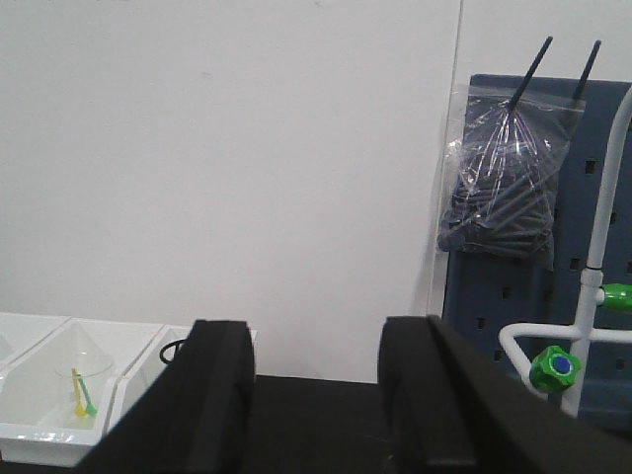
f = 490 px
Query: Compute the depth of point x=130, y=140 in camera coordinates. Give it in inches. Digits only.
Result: 32.2
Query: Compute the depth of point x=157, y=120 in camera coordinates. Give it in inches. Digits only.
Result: 31.9
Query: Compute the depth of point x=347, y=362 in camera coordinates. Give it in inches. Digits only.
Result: 34.7
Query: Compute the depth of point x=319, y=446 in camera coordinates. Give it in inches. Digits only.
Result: 27.8
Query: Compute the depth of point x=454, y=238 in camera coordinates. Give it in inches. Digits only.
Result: 28.6
